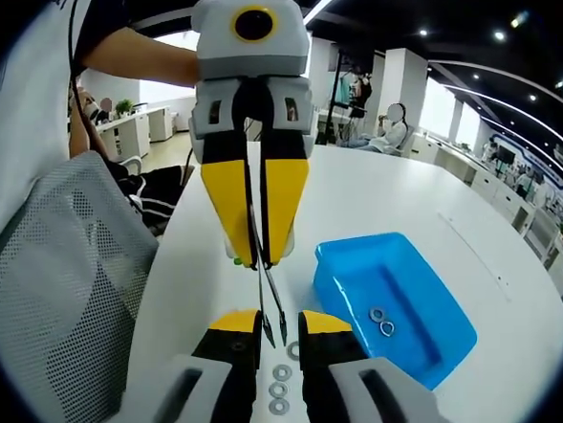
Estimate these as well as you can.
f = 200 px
What depth would a depth sensor at the camera report for the container near (423, 354)? Tell me briefly. Roughly 0.13 m.
Estimate the camera's range to point (256, 54). Tell me briefly. About 0.11 m from the camera.
distance camera point (401, 137)
Tell me briefly. Somewhere near 1.80 m.
